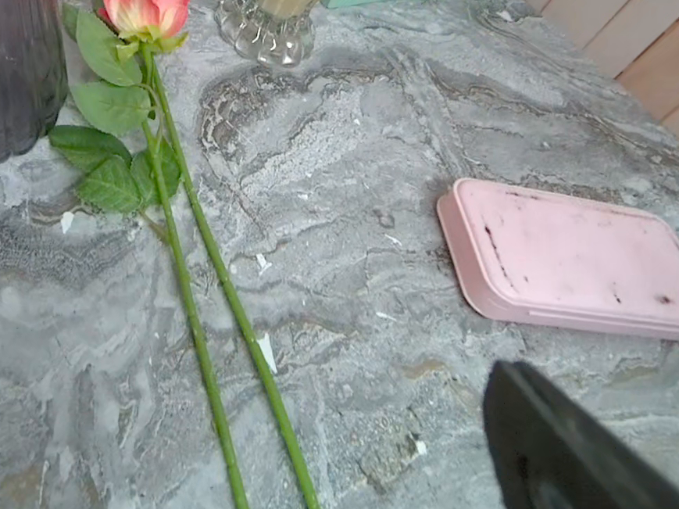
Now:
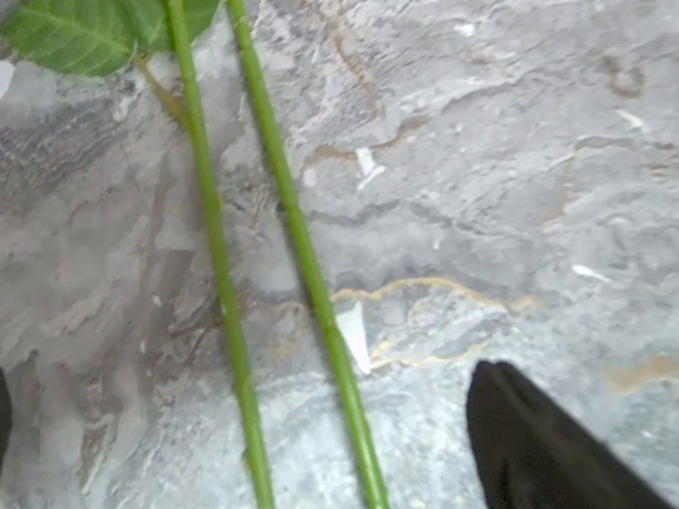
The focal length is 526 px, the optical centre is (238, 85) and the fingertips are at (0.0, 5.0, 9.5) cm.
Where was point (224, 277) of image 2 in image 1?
[194, 320]
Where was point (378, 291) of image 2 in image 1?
[276, 327]
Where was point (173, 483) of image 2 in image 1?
[173, 440]
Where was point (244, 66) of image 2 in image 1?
[194, 213]
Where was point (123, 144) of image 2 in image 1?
[133, 253]
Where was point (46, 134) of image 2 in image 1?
[91, 248]
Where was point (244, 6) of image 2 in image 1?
[192, 185]
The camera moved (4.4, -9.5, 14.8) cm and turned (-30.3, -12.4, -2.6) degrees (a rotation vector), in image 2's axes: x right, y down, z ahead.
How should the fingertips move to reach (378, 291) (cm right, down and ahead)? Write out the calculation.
Match in image 1: (276, 327)
Lens distortion: small
Without the rotation = (276, 327) rotated by (30.3, 12.4, 2.6) degrees = (383, 40)
Shift in y = 40 − 291 = -251 px
Pixels from centre = 40 − 85 = -45 px
Depth = (focal length × move down − pixels from centre × move ahead) ÷ shift = (526 × (-9.5) − (-45) × 14.8) ÷ (-251) = (-4997 − (-666)) ÷ (-251) = -4331 ÷ (-251) = 17.3 cm
Right of the camera ≈ 4.6 cm
Down from the camera ≈ 6.3 cm
From the fingertips = (right, down, depth) − fingertips = (4.6, 6.3, 17.3) − (0.0, 5.0, 9.5) = (4.6, 1.3, 7.8) cm
Between the fingers? no
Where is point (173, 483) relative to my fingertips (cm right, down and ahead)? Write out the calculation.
Match in image 1: (173, 440)
Lens distortion: small
Without the rotation = (173, 440) rotated by (30.3, 12.4, 2.6) degrees = (284, 118)
Shift in y = 118 − 483 = -365 px
Pixels from centre = 118 − 85 = 33 px
Depth = (focal length × move down − pixels from centre × move ahead) ÷ shift = (526 × (-9.5) − 33 × 14.8) ÷ (-365) = (-4997 − 488.4) ÷ (-365) = -5485.4 ÷ (-365) = 15.0 cm
Right of the camera ≈ -1.8 cm
Down from the camera ≈ 10.6 cm
From the fingertips = (right, down, depth) − fingertips = (-1.8, 10.6, 15.0) − (0.0, 5.0, 9.5) = (-1.8, 5.6, 5.5) cm
Between the fingers? no
